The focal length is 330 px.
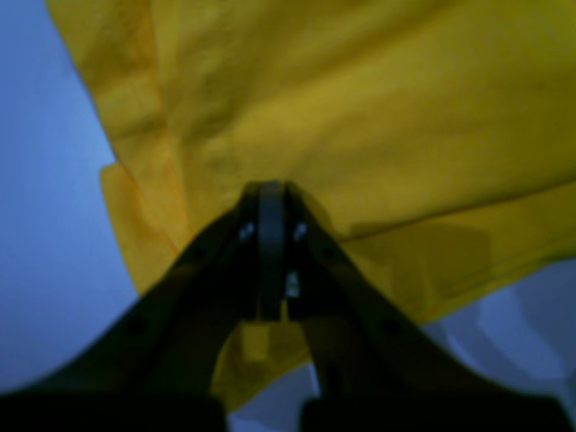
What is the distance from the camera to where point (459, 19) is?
4.75 inches

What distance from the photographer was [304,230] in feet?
0.32

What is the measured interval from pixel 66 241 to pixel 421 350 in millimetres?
144

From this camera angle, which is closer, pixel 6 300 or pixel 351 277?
pixel 351 277

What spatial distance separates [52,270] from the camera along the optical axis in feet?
0.46

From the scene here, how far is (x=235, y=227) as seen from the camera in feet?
0.32

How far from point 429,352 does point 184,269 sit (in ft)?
0.18

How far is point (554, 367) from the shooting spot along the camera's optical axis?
0.483ft

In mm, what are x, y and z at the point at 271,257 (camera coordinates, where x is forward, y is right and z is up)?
(96, -5, -12)

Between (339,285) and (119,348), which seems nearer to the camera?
(119,348)

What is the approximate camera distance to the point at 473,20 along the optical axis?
0.12 m

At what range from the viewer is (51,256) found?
139 millimetres

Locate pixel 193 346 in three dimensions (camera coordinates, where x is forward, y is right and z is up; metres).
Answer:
(0.075, -0.022, -0.031)

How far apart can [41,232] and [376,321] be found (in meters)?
0.14

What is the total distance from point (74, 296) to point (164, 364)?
0.352 ft

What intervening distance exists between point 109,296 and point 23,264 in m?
0.04

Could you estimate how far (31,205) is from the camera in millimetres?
136

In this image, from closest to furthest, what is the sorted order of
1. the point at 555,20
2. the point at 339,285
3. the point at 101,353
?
the point at 101,353, the point at 339,285, the point at 555,20

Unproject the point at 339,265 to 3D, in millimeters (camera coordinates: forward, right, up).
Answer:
(84, 13, -12)

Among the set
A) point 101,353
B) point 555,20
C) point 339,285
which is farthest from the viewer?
point 555,20

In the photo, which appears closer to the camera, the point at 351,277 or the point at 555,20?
the point at 351,277

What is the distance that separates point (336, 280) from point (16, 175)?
0.14 meters

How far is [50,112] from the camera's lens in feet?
0.43
